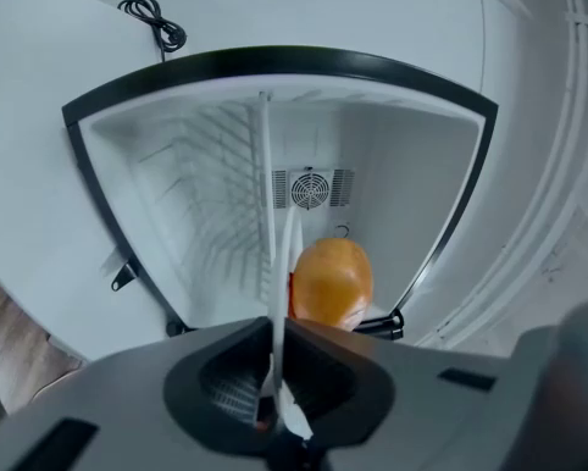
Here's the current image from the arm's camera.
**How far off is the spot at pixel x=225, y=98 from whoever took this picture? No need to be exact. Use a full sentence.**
The z-distance from the camera to the spot at pixel x=225, y=98 is 5 in.

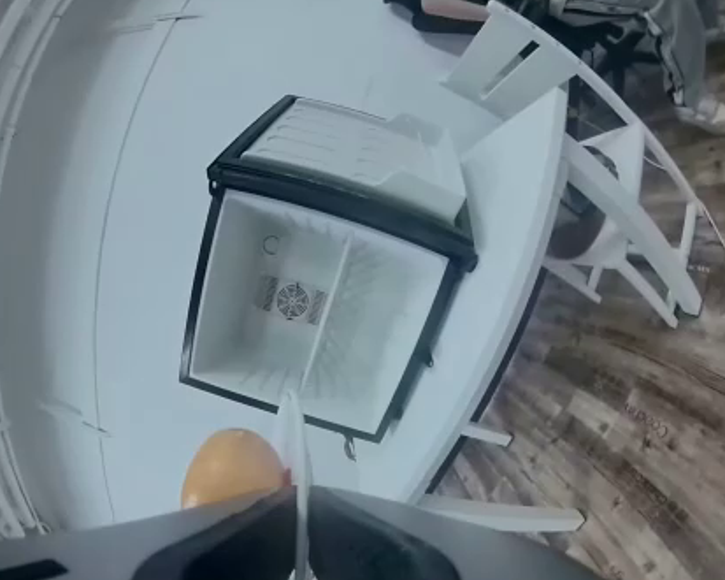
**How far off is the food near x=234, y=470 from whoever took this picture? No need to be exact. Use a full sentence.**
The z-distance from the camera to the food near x=234, y=470 is 4 in.

